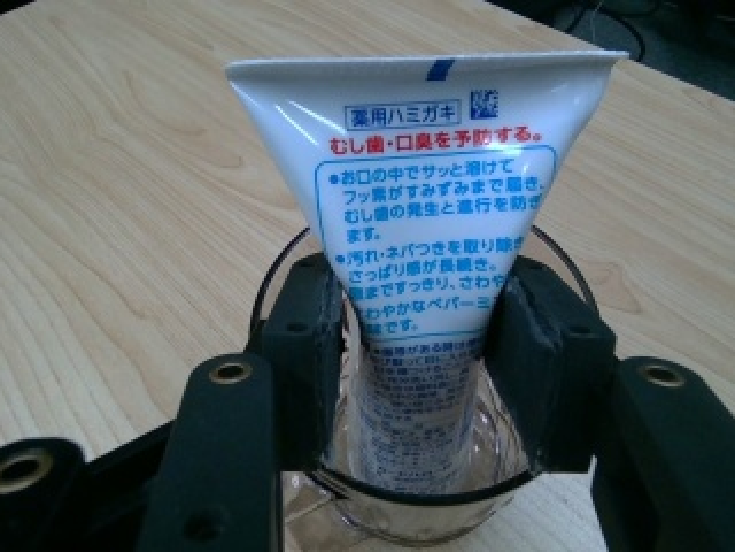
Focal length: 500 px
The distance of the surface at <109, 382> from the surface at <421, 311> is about 7 inches.
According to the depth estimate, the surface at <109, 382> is 8 inches from the camera.
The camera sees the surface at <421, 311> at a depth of 3 inches.
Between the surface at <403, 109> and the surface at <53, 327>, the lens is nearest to the surface at <403, 109>.
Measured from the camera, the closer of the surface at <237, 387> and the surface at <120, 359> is the surface at <237, 387>.
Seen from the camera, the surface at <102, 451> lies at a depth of 8 inches.
